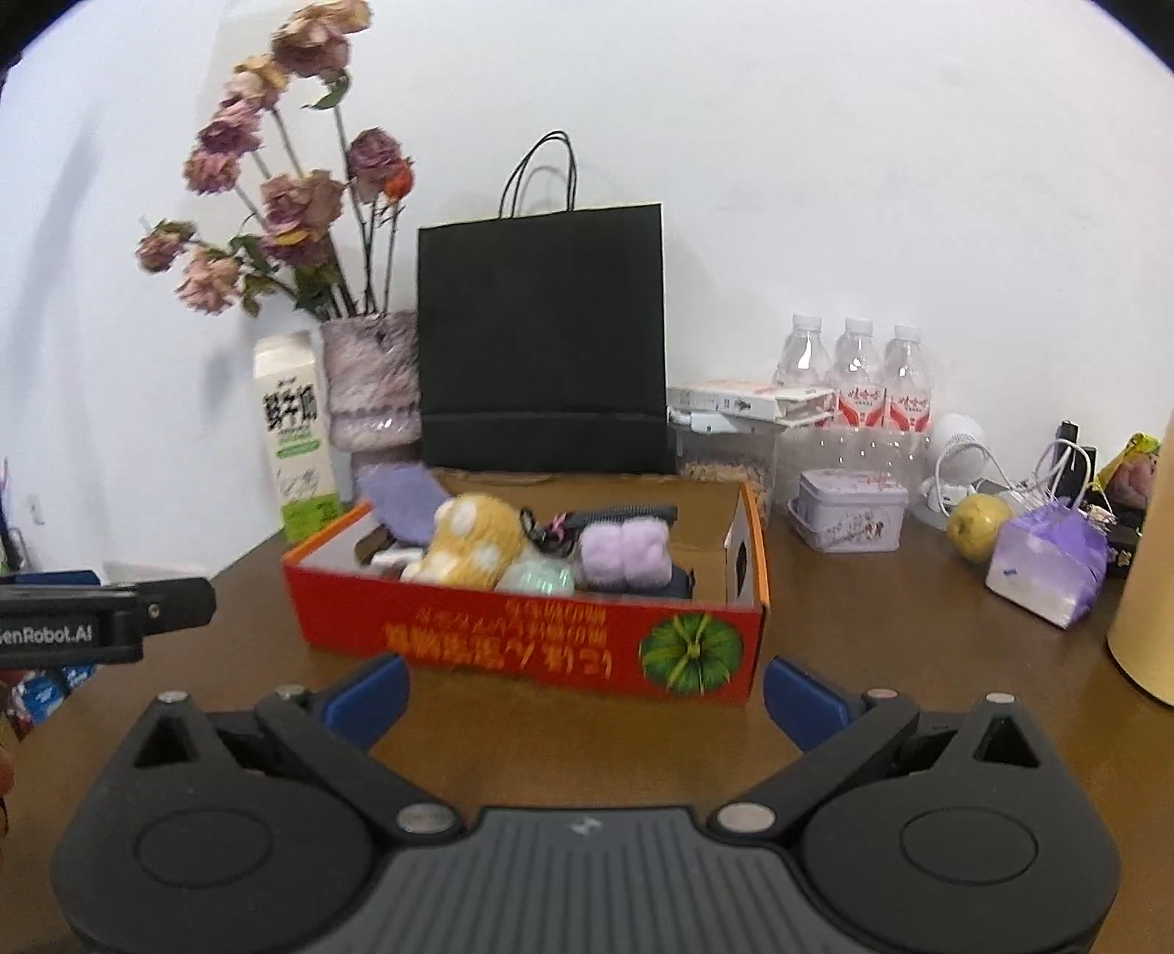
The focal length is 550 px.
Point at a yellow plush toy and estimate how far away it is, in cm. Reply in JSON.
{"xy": [478, 538], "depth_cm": 35.5}
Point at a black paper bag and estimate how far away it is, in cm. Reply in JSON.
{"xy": [540, 312], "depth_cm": 48.7}
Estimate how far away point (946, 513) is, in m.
0.490
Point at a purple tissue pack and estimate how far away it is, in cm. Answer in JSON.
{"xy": [1049, 561], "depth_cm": 33.9}
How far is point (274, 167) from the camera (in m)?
0.546
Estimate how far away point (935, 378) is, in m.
0.540
